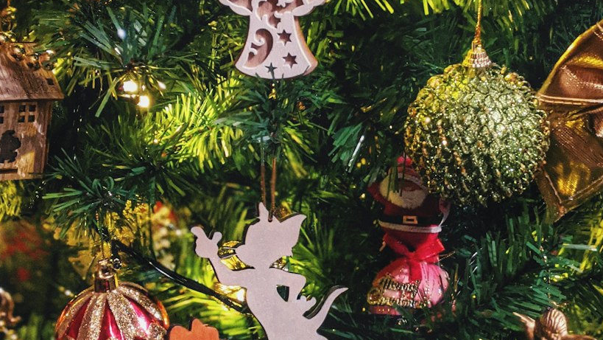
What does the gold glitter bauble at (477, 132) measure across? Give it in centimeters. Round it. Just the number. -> 7
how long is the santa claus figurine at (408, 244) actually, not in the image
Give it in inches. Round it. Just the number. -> 3
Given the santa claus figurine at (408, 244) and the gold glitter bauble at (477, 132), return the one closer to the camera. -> gold glitter bauble
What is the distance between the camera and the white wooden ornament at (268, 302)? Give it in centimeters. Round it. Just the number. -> 52
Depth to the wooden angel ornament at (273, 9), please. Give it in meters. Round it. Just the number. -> 0.51
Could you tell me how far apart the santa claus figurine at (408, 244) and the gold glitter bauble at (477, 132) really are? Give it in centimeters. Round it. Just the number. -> 10
